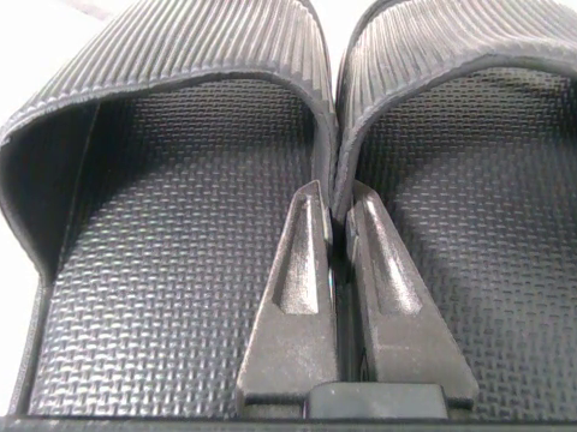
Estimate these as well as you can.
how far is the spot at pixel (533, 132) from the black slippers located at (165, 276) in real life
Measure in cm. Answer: 13.3 centimetres.
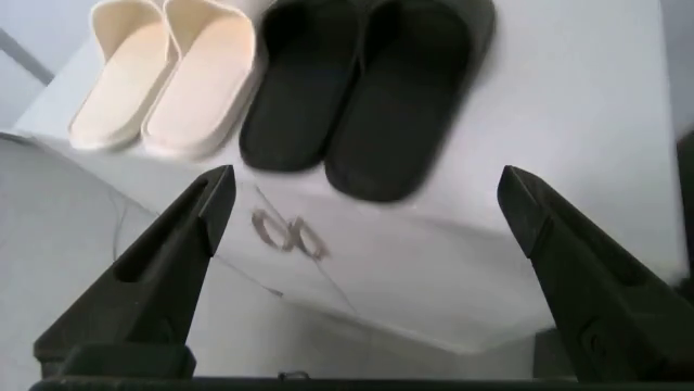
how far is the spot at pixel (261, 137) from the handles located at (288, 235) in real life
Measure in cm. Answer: 18.0 centimetres.
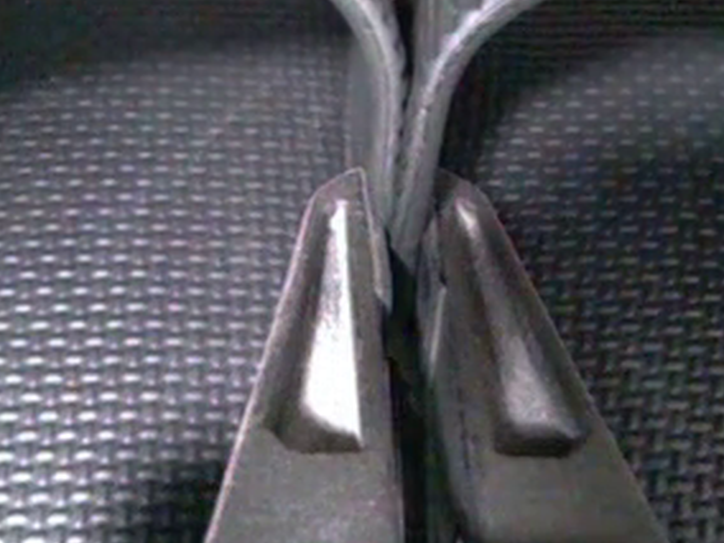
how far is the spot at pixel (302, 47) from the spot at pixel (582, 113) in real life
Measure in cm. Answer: 4.7 centimetres.
